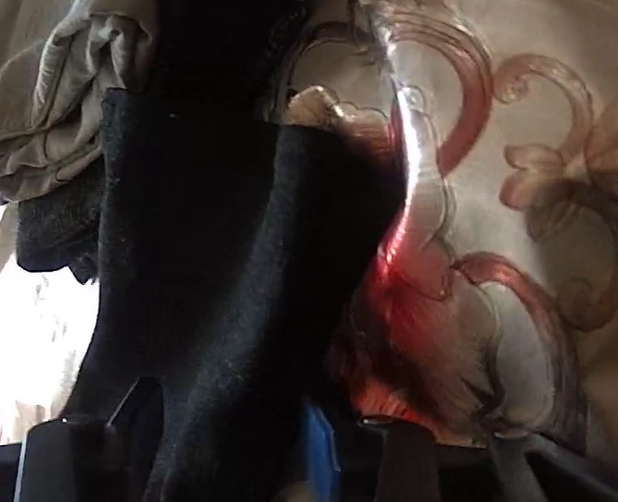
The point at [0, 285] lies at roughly 48.6cm from the camera.
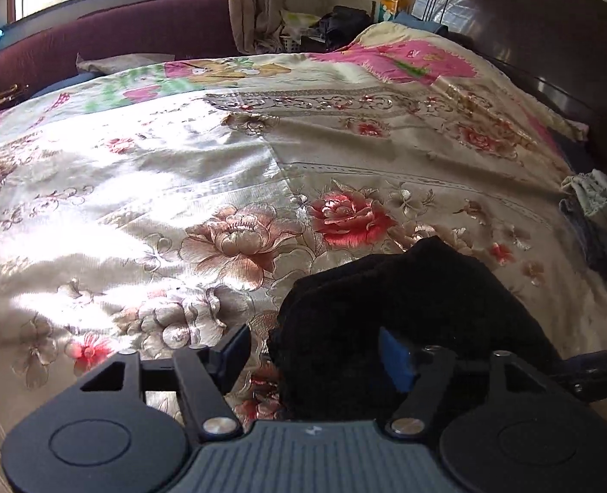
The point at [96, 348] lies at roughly 18.6cm from the camera.
